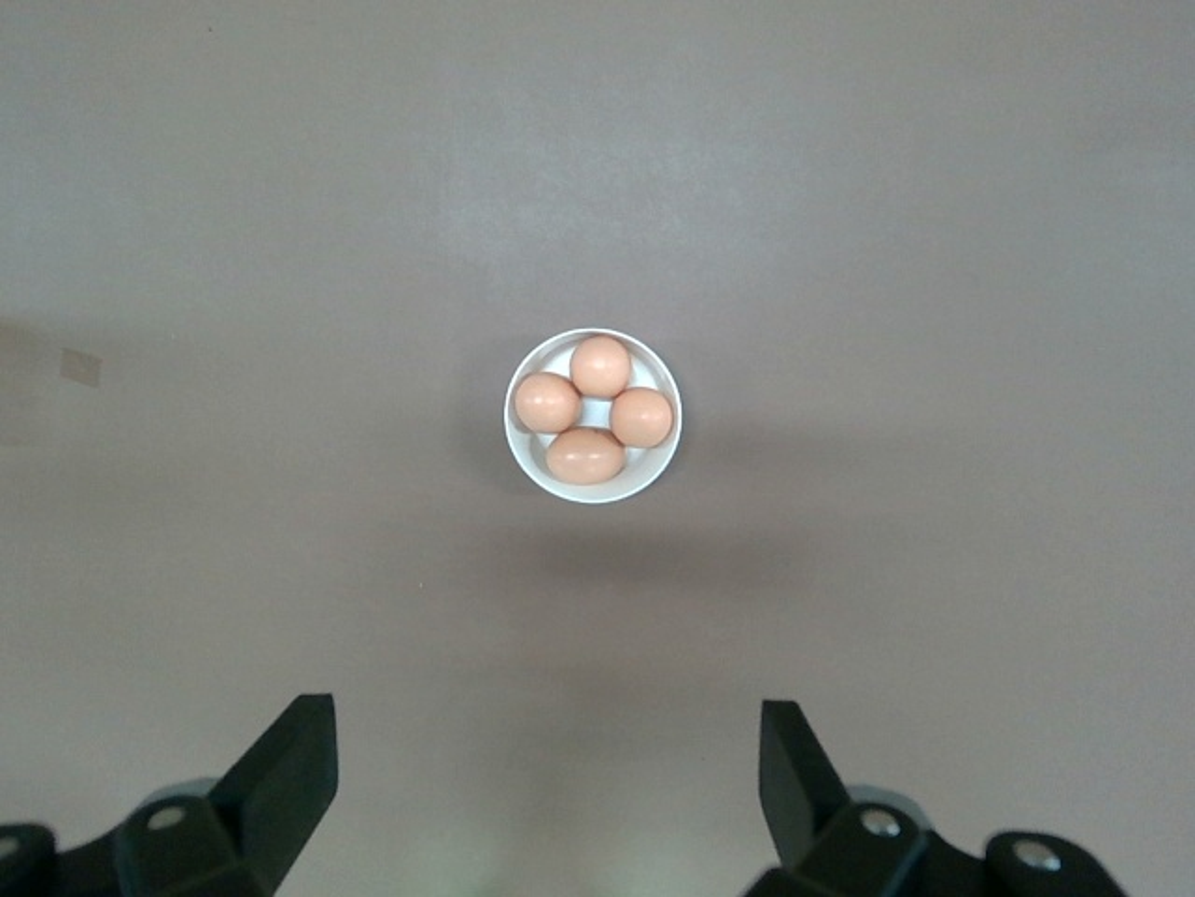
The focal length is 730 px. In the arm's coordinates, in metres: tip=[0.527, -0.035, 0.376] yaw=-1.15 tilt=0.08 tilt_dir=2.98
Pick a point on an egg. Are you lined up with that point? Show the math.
Egg: at (587, 456)
Spot straight below the gripper: (603, 448)
Error right in the picture ≈ -0.011 m
Error up in the picture ≈ -0.005 m
Picture right, in the arm's axes = (cos(yaw), sin(yaw)) = (cos(-1.15), sin(-1.15)) = (0.408, -0.913)
Picture up, in the arm's axes = (-sin(yaw), cos(yaw)) = (0.913, 0.408)
Move = error right × picture right + error up × picture up = -0.011 × (0.408, -0.913) + (-0.005) × (0.913, 0.408) = (-0.009, 0.008) m
Goal = tip + move = (0.527, -0.035) + (-0.009, 0.008) = (0.518, -0.027) m
Distance to move = √((-0.009)² + 0.008²) = 0.012 m
Lined up (within 0.02 m)? 0.012 < 0.02, so yes
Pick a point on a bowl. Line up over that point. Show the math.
Bowl: at (549, 355)
Spot straight below the gripper: (603, 448)
Error right in the picture ≈ -0.037 m
Error up in the picture ≈ 0.062 m
Picture right, in the arm's axes = (cos(yaw), sin(yaw)) = (cos(-1.15), sin(-1.15)) = (0.408, -0.913)
Picture up, in the arm's axes = (-sin(yaw), cos(yaw)) = (0.913, 0.408)
Move = error right × picture right + error up × picture up = -0.037 × (0.408, -0.913) + 0.062 × (0.913, 0.408) = (0.042, 0.059) m
Goal = tip + move = (0.527, -0.035) + (0.042, 0.059) = (0.569, 0.024) m
Distance to move = √(0.042² + 0.059²) = 0.072 m
Lined up already (within 0.02 m)? 0.072 ≥ 0.02, so no
